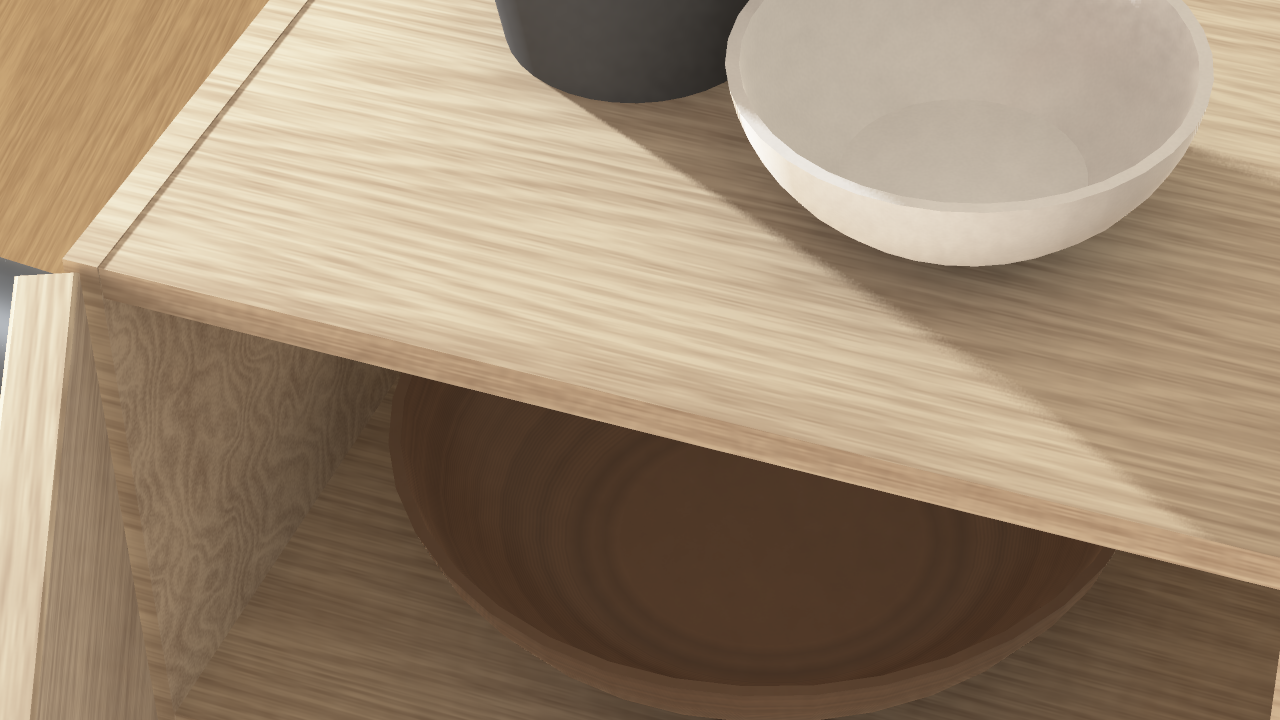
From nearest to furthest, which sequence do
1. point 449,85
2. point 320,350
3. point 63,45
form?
point 320,350 → point 449,85 → point 63,45

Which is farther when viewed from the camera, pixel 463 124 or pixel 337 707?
pixel 337 707

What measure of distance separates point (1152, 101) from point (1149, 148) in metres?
0.01

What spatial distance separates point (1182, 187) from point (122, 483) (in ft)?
0.82

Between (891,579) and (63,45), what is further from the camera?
(63,45)

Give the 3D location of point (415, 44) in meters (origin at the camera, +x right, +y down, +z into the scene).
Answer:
(-0.053, -0.074, 0.804)

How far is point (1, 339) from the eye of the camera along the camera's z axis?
4.186ft

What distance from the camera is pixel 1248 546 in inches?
26.46

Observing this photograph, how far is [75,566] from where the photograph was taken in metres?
0.71

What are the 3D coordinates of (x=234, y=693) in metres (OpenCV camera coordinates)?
(-0.100, 0.082, 0.844)

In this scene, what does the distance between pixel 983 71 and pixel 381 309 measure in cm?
15.1

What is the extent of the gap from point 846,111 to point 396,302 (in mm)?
113

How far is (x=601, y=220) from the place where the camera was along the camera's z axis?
753 millimetres

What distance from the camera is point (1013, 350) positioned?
0.72 metres

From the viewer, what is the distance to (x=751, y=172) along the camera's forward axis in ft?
2.51

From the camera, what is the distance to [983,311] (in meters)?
0.73

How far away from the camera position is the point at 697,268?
0.74m
